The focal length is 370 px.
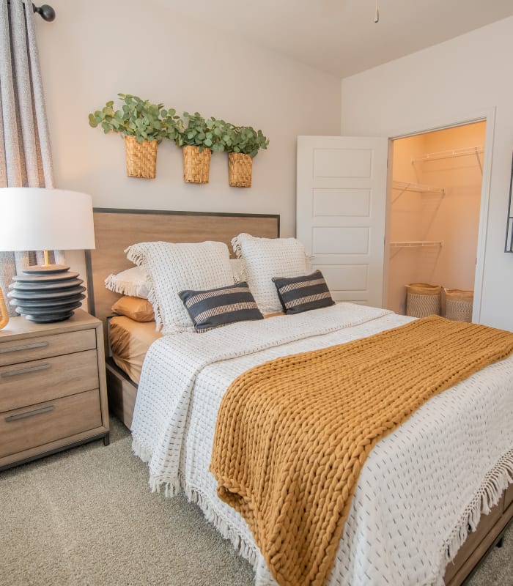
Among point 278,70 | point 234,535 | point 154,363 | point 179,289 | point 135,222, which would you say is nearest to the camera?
point 234,535

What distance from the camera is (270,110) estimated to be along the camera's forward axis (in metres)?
3.25

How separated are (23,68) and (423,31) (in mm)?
2793

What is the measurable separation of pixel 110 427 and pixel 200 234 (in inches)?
57.0

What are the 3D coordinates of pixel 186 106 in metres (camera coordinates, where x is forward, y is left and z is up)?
(2.76, 0.51, 1.37)

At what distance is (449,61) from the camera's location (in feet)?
9.95

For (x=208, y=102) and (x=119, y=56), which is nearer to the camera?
(x=119, y=56)

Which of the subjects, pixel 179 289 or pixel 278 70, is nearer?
pixel 179 289

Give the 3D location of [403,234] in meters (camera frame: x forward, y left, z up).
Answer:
(4.60, -1.80, 0.72)

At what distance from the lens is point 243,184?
3.03 m

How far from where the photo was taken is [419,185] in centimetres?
431

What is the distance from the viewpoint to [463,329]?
198 centimetres

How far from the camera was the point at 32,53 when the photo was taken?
2.03 m

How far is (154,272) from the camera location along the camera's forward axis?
2.11 metres

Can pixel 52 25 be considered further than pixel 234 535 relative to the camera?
Yes

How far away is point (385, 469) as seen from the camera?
3.09ft

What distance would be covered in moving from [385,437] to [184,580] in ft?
2.80

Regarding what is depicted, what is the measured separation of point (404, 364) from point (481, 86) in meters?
2.60

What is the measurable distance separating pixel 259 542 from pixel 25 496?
1171 mm

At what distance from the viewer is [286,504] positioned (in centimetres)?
97

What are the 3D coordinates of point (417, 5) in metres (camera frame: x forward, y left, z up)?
(2.53, -1.09, 1.94)

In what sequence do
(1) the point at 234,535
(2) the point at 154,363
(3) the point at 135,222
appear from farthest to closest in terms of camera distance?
(3) the point at 135,222, (2) the point at 154,363, (1) the point at 234,535

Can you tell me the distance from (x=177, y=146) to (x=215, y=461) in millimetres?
2220
